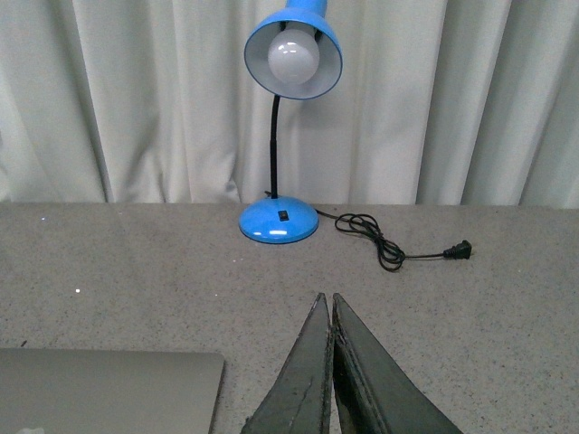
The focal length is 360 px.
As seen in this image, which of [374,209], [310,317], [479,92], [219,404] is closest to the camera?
[310,317]

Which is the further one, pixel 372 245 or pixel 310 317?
pixel 372 245

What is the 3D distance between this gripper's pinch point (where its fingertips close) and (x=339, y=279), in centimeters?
41.3

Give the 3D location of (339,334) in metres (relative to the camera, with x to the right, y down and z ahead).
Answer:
(0.011, 0.026, 0.082)

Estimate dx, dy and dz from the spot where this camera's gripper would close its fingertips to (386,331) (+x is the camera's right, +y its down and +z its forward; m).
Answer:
(0.105, 0.107, 0.321)

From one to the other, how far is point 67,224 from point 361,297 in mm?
528

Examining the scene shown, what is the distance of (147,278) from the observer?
0.51 m

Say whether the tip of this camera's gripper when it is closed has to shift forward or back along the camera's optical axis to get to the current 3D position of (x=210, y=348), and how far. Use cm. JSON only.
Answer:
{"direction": "forward", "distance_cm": 30.2}

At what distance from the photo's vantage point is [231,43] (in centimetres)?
56.5

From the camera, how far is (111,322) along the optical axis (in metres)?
0.44

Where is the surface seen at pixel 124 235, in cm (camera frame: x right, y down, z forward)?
(-28.1, 2.4, 60.9)

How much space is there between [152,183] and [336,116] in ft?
1.22

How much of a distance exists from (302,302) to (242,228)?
0.657ft

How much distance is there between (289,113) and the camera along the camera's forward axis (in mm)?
613

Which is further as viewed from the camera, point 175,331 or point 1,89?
point 1,89

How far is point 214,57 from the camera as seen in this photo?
563 millimetres

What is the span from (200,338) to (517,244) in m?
0.50

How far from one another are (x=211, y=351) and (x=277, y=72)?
325mm

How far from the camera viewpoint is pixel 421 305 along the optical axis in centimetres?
45.8

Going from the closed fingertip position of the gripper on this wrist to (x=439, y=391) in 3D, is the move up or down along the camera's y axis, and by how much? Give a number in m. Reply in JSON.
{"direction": "down", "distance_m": 0.146}

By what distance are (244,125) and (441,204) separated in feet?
1.32

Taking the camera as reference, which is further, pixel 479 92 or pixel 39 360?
pixel 479 92

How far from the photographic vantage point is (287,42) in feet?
1.29

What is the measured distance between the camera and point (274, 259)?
0.55 m

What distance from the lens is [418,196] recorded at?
705mm

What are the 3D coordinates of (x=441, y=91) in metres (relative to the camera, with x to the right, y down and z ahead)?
(0.255, -0.219, 0.602)

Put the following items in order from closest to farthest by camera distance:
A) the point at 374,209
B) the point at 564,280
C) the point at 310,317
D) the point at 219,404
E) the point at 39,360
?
the point at 310,317
the point at 219,404
the point at 39,360
the point at 564,280
the point at 374,209
